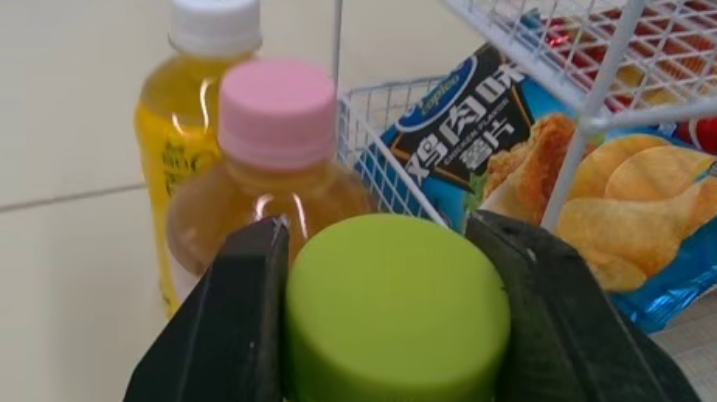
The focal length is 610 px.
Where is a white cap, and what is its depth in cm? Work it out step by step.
Pixel: (216, 6)
Edges: (171, 16), (258, 16)
Size in the image = 258 - 171 = 87 px
True size ≈ 2.8 cm
Depth = focal length × true size / size in the image = 610 × 2.8 / 87 = 19.6 cm
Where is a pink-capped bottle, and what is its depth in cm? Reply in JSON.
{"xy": [278, 115], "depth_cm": 14.3}
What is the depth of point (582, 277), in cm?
7.4
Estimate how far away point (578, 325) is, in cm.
6.6
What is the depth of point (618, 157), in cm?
22.5
